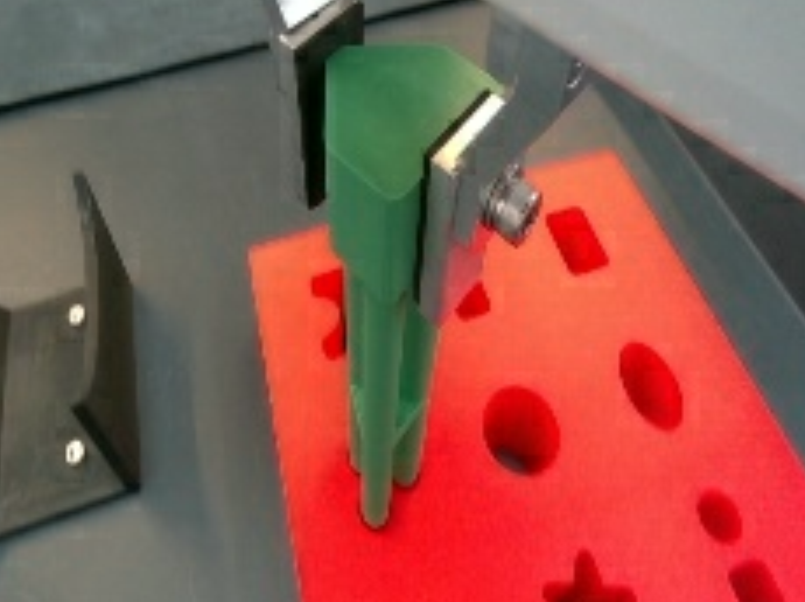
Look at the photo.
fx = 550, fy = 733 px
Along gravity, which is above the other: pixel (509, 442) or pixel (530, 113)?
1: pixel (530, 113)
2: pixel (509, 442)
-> 1
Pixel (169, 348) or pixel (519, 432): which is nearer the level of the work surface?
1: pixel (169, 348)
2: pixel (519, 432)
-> 1
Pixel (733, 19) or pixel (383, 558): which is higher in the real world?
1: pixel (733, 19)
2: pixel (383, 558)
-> 1
